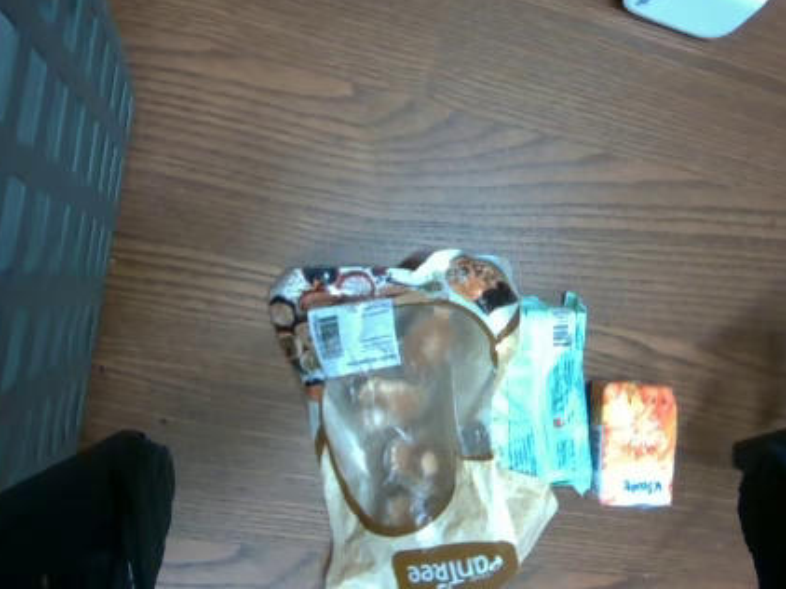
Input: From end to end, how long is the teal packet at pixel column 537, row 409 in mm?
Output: 109 mm
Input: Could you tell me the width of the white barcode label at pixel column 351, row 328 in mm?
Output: 46 mm
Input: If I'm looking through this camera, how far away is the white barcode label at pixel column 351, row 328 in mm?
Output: 341 mm
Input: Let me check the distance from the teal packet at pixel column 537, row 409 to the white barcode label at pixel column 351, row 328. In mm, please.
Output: 126 mm
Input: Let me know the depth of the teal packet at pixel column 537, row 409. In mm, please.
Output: 374 mm
